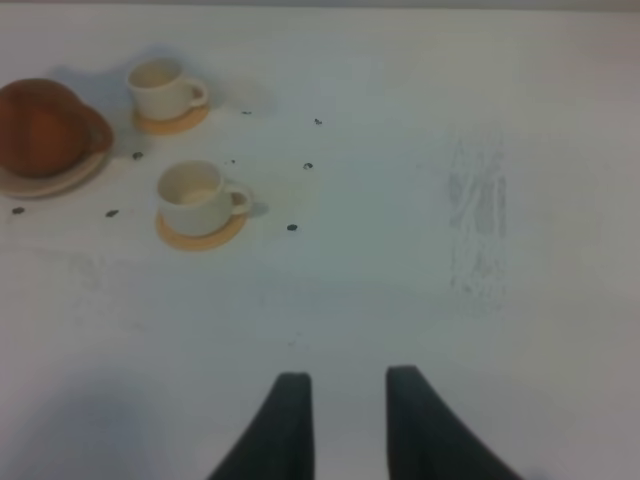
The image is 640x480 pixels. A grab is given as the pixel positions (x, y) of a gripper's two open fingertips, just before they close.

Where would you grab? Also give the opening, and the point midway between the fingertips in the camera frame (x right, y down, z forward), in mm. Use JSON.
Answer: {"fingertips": [[124, 107], [208, 82]], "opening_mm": 83, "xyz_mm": [-148, -140, 586]}

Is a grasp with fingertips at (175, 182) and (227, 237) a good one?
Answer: Yes

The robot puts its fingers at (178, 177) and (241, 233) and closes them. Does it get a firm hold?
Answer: Yes

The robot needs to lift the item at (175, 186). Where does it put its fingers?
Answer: [[173, 252], [230, 174]]

